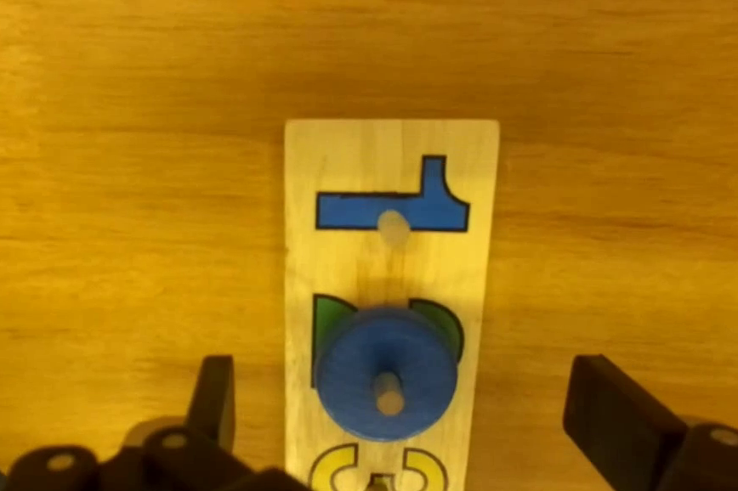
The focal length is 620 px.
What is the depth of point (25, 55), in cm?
16.3
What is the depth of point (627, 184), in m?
0.17
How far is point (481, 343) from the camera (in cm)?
18.3
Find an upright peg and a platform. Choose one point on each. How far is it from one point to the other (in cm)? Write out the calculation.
Upright peg: pixel (388, 395), depth ≈ 16.7 cm
Platform: pixel (334, 263), depth ≈ 17.5 cm
Difference across the image ≈ 3.9 cm
Depth difference = 17.5 - 16.7 = 0.8 cm
Distance = sqrt(difference across the image^2 + depth difference^2) = sqrt(3.9^2 + 0.8^2) = 4.0 cm
